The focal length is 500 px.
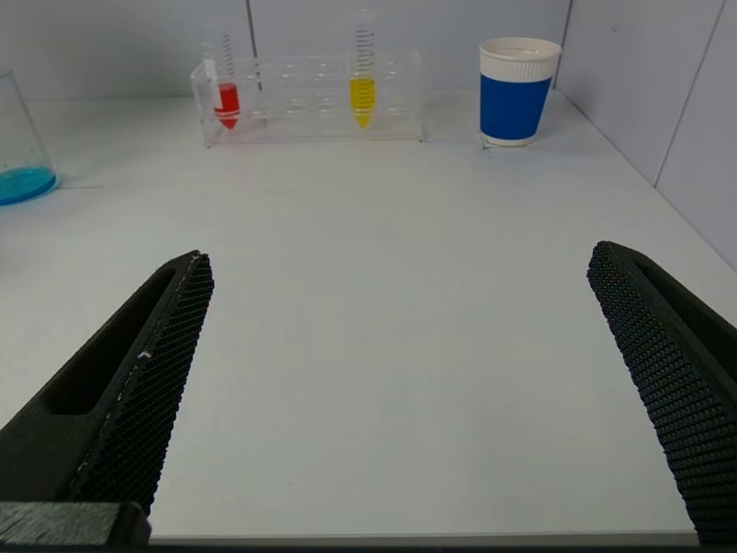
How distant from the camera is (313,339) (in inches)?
12.04

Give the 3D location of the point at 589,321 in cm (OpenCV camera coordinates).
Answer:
(13.8, 2.8, 31.4)

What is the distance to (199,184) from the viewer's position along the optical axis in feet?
1.551

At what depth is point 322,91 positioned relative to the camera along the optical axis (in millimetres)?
667

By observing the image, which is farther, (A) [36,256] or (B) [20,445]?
(A) [36,256]

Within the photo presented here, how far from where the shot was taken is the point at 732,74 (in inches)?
13.97

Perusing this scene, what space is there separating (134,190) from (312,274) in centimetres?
22.6

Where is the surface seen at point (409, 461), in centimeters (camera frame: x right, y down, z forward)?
(2.0, 8.8, 23.8)

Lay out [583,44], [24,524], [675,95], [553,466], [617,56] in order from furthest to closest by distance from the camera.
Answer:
1. [583,44]
2. [617,56]
3. [675,95]
4. [553,466]
5. [24,524]

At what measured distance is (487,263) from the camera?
0.365m

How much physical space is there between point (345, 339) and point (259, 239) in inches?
5.27

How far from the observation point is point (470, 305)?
0.328 m

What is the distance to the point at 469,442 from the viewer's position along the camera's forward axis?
246 millimetres

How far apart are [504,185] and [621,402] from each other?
0.803 feet

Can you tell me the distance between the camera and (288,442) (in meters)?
0.248

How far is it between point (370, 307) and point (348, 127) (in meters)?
0.286

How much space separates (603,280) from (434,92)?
1.969 feet

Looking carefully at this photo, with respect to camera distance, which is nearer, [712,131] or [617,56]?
[712,131]

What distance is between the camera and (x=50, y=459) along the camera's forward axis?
6.8cm

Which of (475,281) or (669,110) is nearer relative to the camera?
(475,281)

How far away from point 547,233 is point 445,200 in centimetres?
9.2

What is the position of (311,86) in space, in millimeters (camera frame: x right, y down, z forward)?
(-77, -254, 670)

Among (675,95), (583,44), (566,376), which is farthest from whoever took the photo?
(583,44)
